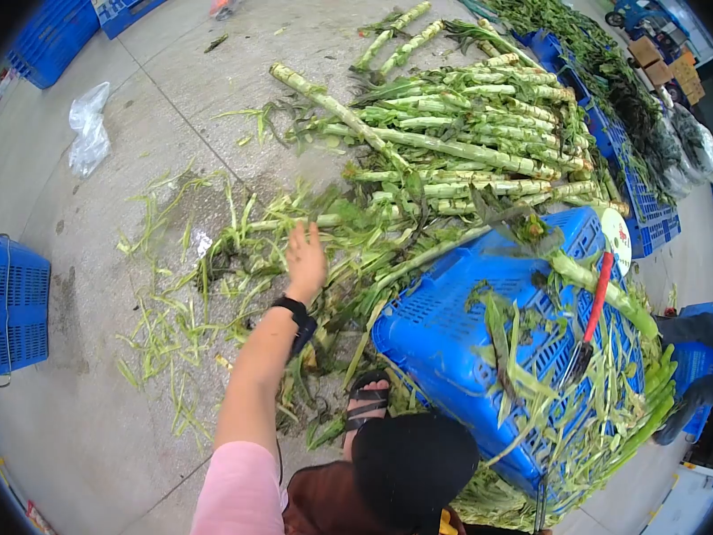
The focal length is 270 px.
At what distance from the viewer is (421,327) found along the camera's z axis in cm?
56.0

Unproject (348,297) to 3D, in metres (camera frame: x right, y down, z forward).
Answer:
(-0.019, 0.068, 0.628)

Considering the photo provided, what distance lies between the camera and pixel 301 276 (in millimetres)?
473

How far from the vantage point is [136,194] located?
604mm

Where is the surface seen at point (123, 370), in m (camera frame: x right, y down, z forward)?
(-0.700, 0.300, 0.548)

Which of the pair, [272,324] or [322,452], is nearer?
[272,324]

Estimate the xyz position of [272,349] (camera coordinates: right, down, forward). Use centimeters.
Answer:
(-11.2, 10.8, 34.0)

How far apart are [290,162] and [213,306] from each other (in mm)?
408

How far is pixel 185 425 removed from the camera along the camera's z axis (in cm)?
56.3

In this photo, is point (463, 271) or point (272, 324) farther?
point (463, 271)

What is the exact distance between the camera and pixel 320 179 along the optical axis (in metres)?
0.66

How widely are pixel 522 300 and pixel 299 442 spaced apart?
2.038ft

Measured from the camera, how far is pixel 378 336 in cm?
61.6

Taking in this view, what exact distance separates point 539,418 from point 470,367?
0.17m

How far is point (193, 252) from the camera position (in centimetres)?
60.8

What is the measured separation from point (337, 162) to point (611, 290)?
658 mm

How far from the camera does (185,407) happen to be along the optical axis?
1.861 feet

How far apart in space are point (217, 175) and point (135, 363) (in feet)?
1.93

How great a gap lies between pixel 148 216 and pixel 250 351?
59.6 cm

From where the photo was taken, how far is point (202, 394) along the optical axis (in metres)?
0.58
